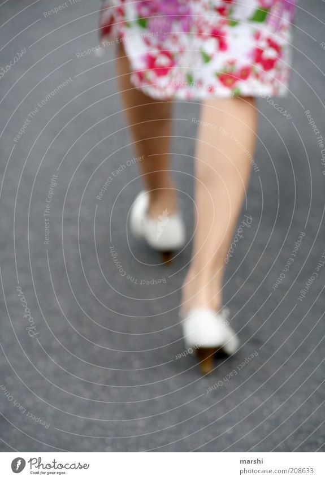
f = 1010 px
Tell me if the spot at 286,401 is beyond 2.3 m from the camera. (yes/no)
No
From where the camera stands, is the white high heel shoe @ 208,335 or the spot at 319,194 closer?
Of the two, the white high heel shoe @ 208,335 and the spot at 319,194, the one nearest the camera is the white high heel shoe @ 208,335.
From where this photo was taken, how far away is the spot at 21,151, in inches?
From the lens, the spot at 21,151 is about 92.3 in away.
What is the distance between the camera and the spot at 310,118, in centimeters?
The camera sees the spot at 310,118 at a depth of 242.7 cm.
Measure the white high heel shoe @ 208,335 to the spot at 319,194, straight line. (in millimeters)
distance from the white high heel shoe @ 208,335 to the spot at 319,194 is roughly 617 mm
